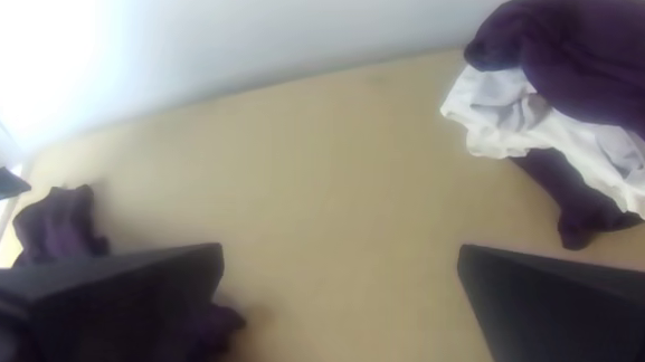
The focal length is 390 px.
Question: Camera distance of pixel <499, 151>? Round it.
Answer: Pixel <499, 151> sits about 41 cm away.

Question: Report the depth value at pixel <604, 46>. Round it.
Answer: The depth is 23 cm.

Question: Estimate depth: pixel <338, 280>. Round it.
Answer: Pixel <338, 280> sits about 40 cm away.

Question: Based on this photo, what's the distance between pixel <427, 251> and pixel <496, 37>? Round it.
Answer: Approximately 22 cm.

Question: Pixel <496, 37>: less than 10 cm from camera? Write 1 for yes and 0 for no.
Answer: 0

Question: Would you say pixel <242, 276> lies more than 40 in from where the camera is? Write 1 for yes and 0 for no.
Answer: 0

